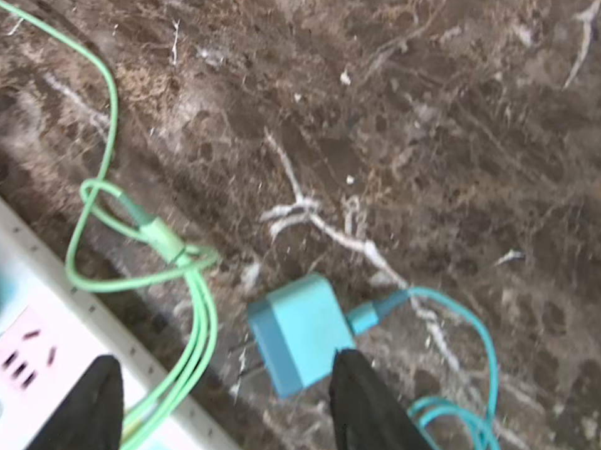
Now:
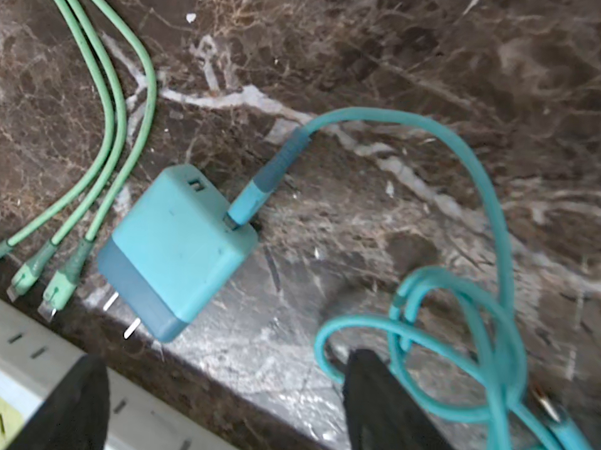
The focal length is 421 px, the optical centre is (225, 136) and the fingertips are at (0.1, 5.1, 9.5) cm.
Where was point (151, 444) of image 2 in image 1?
out of view
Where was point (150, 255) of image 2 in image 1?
[298, 334]
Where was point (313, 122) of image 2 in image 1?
[410, 287]
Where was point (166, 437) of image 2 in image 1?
out of view
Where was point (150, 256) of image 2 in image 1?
[297, 336]
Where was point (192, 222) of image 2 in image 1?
[334, 322]
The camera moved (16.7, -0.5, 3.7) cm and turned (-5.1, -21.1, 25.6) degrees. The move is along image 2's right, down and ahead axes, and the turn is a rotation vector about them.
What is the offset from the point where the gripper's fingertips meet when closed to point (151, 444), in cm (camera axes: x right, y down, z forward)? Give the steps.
Match in image 1: out of view, so can't triangulate
Depth by eye: about 15.6 cm
Right of the camera: about -2.8 cm
Down from the camera: about 10.7 cm
Offset = (right, down, depth) - fingertips = (-2.8, 10.7, 15.6) - (0.1, 5.1, 9.5) = (-2.9, 5.6, 6.1) cm
Is that point where the fingertips would close? no
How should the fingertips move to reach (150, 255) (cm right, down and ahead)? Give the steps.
Match in image 1: (298, 334)
Lens distortion: small
With the camera's turn undone = (298, 334) rotated by (5.1, 21.1, -25.6) degrees = (554, 227)
Parallax in x = 554 - 150 = 404 px
Pixels from centre = 554 - 225 = 329 px
Depth = (focal length * move right - pixels from centre * move ahead) / parallax = (421 * 16.7 - 329 * 3.7) / 404 = (7030.7 - 1217.3) / 404 = 5813.4 / 404 = 14.4 cm
Right of the camera: about -2.6 cm
Down from the camera: about 3.8 cm
Offset = (right, down, depth) - fingertips = (-2.6, 3.8, 14.4) - (0.1, 5.1, 9.5) = (-2.7, -1.3, 4.9) cm
Is that point where the fingertips would close? no
